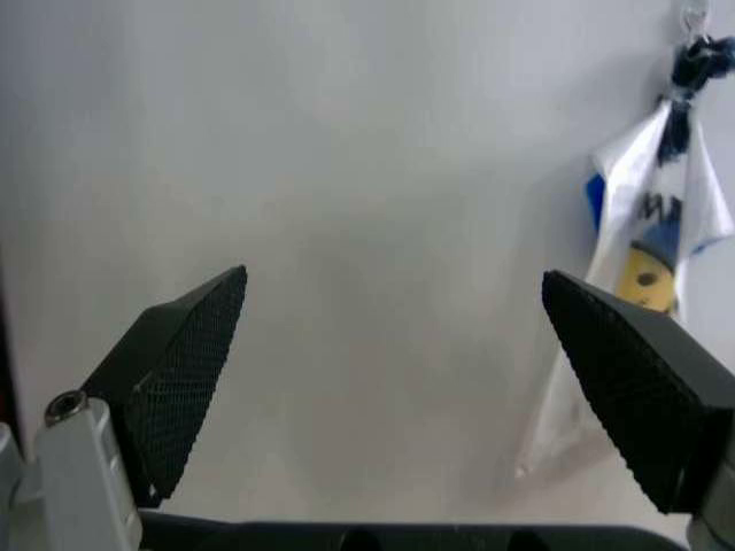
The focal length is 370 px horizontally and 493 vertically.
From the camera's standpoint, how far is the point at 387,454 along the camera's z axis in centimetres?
51.2

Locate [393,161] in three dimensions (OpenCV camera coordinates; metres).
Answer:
(0.033, -0.100, 0.417)

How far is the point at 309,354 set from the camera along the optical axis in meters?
0.469

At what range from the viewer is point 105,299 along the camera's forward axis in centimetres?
43.7

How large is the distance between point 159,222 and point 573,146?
47.6cm

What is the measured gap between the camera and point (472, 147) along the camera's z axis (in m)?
0.418

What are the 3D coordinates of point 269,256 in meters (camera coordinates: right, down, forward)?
(-0.111, -0.021, 0.436)

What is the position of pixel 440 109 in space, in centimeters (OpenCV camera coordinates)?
(8.3, -14.1, 40.7)

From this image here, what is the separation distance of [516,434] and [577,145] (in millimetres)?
293

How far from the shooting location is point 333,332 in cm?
46.3

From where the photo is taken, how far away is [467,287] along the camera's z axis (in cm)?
45.8

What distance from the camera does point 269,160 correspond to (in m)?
0.410

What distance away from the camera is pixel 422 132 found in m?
0.412

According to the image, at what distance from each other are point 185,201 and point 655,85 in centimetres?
53.4

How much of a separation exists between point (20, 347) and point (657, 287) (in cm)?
73.8

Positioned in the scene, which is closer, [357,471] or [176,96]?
[176,96]

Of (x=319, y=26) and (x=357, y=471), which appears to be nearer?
(x=319, y=26)

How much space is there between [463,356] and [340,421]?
6.83 inches

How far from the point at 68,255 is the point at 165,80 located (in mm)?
191

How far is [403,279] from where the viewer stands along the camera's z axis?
1.483 feet
